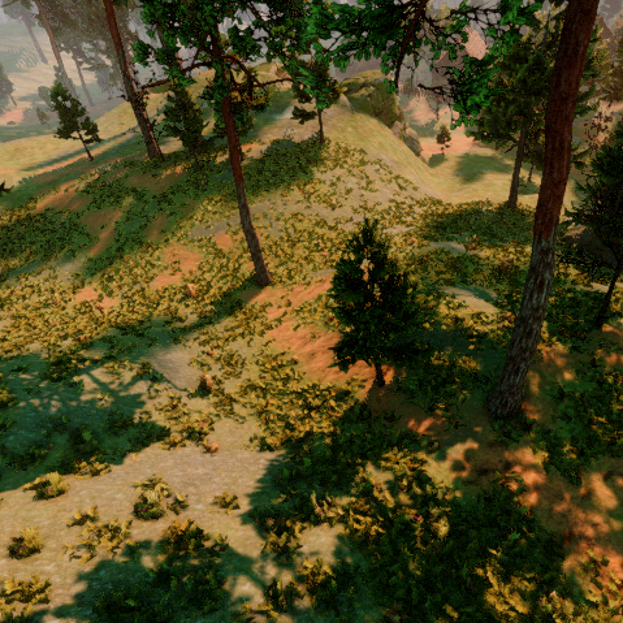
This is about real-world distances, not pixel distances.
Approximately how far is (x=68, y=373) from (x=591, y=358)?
17.7 m

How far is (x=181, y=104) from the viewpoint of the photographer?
28532mm

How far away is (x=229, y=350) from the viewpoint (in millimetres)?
19210

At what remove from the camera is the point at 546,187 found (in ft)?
24.8

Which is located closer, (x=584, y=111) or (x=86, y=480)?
(x=86, y=480)

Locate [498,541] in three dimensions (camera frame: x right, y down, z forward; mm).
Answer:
(4128, 5055, 9153)

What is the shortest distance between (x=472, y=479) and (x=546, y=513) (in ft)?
5.64

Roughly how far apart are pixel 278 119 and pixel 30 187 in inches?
873

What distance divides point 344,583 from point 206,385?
10.1 m

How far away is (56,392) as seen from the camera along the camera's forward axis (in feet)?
47.6

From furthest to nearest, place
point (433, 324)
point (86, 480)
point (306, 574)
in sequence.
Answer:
point (433, 324)
point (86, 480)
point (306, 574)

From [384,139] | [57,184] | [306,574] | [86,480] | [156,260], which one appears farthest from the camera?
[384,139]

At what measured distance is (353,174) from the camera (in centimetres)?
3357

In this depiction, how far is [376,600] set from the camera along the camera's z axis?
26.6 ft

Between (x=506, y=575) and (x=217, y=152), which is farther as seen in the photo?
(x=217, y=152)

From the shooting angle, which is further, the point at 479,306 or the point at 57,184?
the point at 57,184

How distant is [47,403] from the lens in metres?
13.9

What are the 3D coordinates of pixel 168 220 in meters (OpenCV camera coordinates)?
(-9.61, -6.16, 28.15)

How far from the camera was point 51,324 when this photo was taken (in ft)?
66.8

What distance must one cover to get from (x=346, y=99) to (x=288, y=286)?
2703 cm

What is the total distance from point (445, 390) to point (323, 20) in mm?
10650

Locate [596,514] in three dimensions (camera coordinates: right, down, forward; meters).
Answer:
(6.64, 4.72, 9.62)

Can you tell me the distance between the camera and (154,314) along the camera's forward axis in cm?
2176
